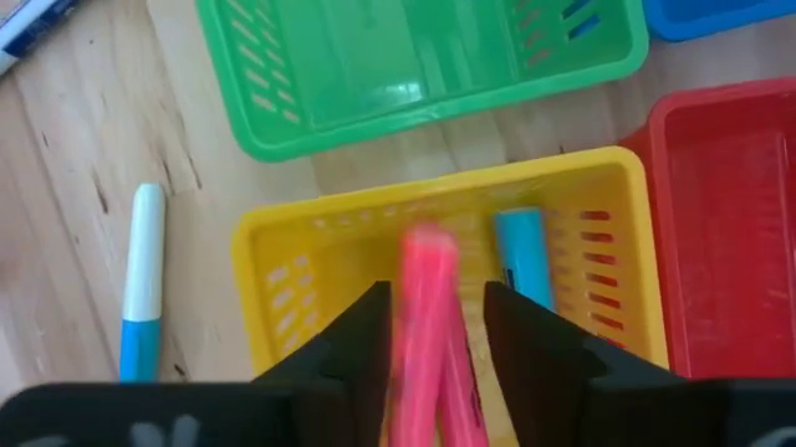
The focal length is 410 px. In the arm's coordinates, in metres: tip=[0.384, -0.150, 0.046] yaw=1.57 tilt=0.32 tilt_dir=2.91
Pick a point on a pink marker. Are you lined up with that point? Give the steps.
Pink marker: pixel (428, 324)
Going straight down, the gripper lands at: (438, 294)
Offset right in the image ≈ -0.003 m
Offset up in the image ≈ -0.006 m
Image right, in the arm's axes = (cos(yaw), sin(yaw)) = (cos(1.57), sin(1.57)) = (0.001, 1.000)
Image up, in the arm's axes = (-sin(yaw), cos(yaw)) = (-1.000, 0.001)
Move = offset right × image right + offset up × image up = -0.003 × (0.001, 1.000) + (-0.006) × (-1.000, 0.001) = (0.006, -0.003) m
Target = tip + move = (0.384, -0.150) + (0.006, -0.003) = (0.390, -0.153) m
Distance to move = √(0.006² + (-0.003)²) = 0.007 m
Lined up (within 0.02 m)? 0.007 < 0.02, so yes
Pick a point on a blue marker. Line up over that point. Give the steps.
Blue marker: pixel (522, 253)
Going straight down, the gripper lands at: (438, 294)
Offset right in the image ≈ 0.037 m
Offset up in the image ≈ 0.007 m
Image right, in the arm's axes = (cos(yaw), sin(yaw)) = (cos(1.57), sin(1.57)) = (0.001, 1.000)
Image up, in the arm's axes = (-sin(yaw), cos(yaw)) = (-1.000, 0.001)
Move = offset right × image right + offset up × image up = 0.037 × (0.001, 1.000) + 0.007 × (-1.000, 0.001) = (-0.007, 0.037) m
Target = tip + move = (0.384, -0.150) + (-0.007, 0.037) = (0.377, -0.113) m
Distance to move = √((-0.007)² + 0.037²) = 0.038 m
Already lined up (within 0.02 m)? 0.038 ≥ 0.02, so no
